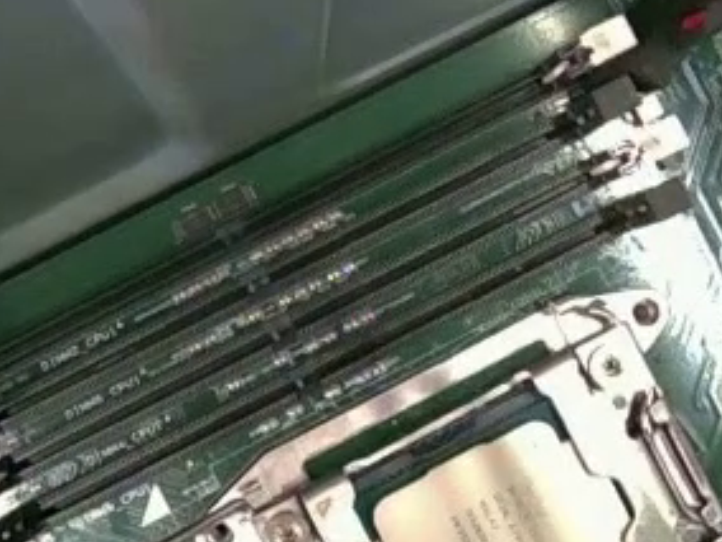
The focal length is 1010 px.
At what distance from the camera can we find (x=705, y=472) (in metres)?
0.201

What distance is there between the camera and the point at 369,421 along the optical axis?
19.5cm

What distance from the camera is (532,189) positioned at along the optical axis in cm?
19.8

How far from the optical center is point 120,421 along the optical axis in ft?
0.626

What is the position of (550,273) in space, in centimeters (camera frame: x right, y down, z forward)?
(3.7, 0.1, 19.9)

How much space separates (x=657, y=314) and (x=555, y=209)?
0.029 metres

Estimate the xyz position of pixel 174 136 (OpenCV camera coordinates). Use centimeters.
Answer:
(-3.1, -2.3, 16.7)

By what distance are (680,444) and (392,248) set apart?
0.218 ft

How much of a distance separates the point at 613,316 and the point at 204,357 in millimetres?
79

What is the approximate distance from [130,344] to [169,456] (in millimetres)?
23

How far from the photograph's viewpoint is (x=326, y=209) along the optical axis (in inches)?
7.72

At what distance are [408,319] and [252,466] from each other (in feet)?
0.136

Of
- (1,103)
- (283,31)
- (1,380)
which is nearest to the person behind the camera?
(1,103)

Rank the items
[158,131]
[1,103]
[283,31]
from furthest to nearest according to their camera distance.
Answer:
[158,131] → [283,31] → [1,103]

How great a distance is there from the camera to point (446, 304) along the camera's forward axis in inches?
7.76

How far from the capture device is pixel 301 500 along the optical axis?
0.623 ft

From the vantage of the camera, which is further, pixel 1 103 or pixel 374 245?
pixel 374 245

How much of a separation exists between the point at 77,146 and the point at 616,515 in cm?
12.0

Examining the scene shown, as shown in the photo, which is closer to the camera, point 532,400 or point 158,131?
point 158,131

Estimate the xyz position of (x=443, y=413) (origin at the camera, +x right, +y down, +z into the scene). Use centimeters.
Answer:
(1.6, 2.8, 19.6)

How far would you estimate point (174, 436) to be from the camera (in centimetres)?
19.2

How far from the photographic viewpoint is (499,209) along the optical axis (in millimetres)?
198

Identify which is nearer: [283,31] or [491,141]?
[283,31]
